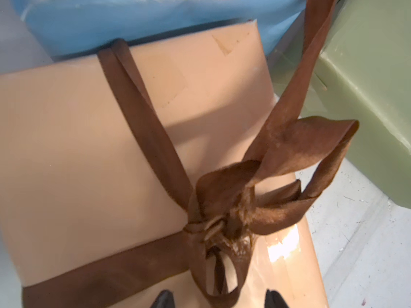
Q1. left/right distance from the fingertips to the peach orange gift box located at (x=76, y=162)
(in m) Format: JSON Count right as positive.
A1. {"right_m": -0.059}

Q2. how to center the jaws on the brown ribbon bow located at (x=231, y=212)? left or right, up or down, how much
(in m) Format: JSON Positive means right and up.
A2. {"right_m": 0.003, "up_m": 0.032}

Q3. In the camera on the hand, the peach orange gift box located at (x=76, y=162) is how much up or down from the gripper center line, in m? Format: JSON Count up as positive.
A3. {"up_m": 0.045}

